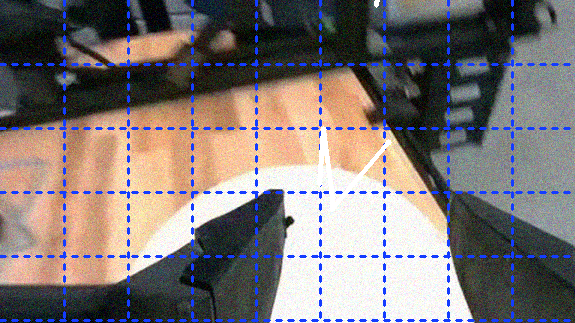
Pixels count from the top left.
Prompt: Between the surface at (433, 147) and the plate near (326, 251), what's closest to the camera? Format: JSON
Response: {"estimate": "plate near (326, 251)"}

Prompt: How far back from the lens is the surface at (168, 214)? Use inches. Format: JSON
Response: {"estimate_in": 15.4}

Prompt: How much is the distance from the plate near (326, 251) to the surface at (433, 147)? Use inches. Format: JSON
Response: {"estimate_in": 14.4}

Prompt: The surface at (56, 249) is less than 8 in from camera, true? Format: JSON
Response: {"estimate": false}

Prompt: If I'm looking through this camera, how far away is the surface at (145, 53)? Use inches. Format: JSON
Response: {"estimate_in": 22.9}

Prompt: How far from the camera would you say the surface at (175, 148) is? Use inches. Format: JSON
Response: {"estimate_in": 18.0}

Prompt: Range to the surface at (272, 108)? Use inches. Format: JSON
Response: {"estimate_in": 19.4}

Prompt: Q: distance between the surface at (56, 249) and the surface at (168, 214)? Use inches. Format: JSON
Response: {"estimate_in": 3.8}

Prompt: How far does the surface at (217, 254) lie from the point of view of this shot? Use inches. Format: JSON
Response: {"estimate_in": 2.8}

